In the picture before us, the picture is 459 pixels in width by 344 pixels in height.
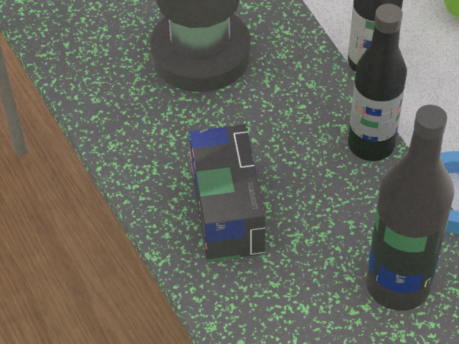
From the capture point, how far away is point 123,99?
1513 millimetres

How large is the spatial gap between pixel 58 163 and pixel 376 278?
1.433m

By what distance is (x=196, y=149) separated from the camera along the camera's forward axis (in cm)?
136.0

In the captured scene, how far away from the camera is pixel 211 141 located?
1.367m

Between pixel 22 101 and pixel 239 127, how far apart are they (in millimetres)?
1435

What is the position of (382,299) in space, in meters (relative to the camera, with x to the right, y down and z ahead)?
(0.175, 0.146, 1.310)

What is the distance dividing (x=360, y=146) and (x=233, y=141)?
171 mm

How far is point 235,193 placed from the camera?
4.331ft

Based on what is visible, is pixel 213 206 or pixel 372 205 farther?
pixel 372 205

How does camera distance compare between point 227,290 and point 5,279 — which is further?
point 5,279

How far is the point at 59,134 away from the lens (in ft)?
8.716

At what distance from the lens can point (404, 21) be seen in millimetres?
1594

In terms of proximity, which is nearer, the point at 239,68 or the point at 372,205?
the point at 372,205

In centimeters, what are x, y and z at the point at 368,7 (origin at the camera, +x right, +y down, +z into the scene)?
(17.4, -20.6, 143.6)

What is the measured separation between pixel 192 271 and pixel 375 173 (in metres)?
0.267

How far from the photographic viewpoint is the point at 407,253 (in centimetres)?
122.0

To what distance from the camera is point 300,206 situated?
4.613 feet
